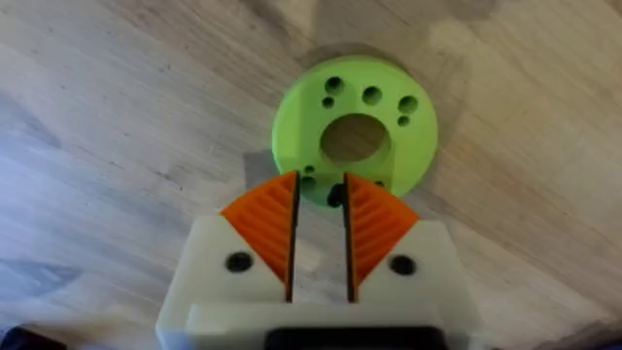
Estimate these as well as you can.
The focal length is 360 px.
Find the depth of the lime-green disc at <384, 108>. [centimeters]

20.0 centimetres

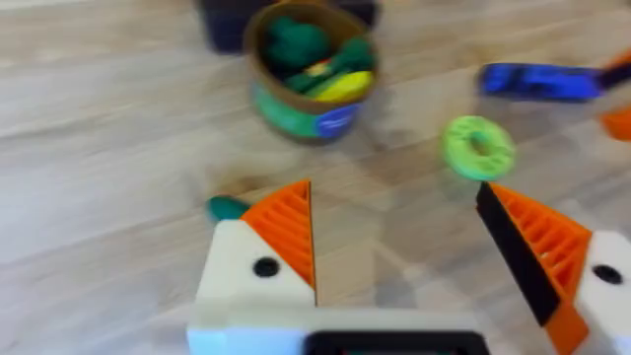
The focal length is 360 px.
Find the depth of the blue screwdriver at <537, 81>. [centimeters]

50.4 centimetres

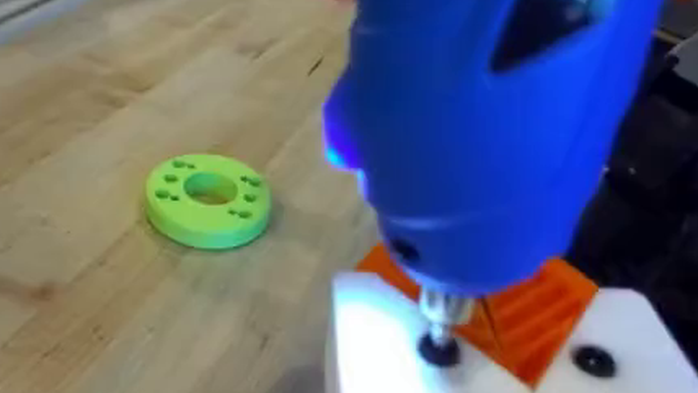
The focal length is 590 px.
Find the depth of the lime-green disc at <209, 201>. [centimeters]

42.4 centimetres

